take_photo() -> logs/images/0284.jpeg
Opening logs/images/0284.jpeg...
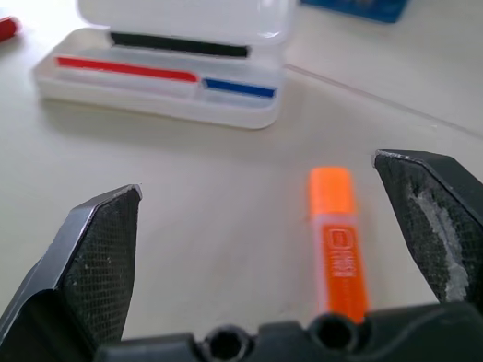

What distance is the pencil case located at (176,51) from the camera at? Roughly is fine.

29 centimeters.

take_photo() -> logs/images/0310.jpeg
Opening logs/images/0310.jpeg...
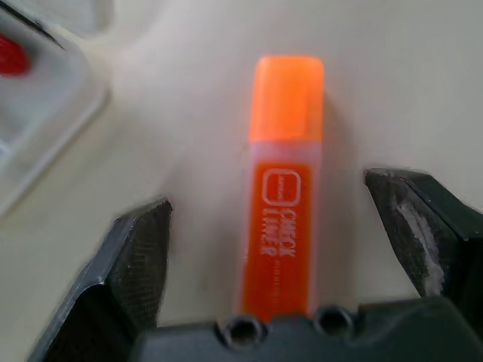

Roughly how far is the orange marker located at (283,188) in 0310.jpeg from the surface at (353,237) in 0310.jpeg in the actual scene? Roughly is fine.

3 centimeters.

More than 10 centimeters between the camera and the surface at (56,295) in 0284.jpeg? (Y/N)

N.

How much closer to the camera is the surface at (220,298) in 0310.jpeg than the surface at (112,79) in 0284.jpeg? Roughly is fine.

18 centimeters.

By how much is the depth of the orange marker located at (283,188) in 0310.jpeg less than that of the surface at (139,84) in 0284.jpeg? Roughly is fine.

18 centimeters.

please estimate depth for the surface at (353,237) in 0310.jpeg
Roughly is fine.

10 centimeters.

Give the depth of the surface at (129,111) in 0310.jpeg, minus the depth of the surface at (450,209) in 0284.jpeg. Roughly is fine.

5 centimeters.

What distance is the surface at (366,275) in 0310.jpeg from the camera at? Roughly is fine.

10 centimeters.

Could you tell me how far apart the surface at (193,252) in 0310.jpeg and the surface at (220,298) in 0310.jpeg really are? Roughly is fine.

2 centimeters.

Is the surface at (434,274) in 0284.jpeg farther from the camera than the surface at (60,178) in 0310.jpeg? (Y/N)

N.

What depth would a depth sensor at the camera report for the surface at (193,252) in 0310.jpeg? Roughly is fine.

10 centimeters.

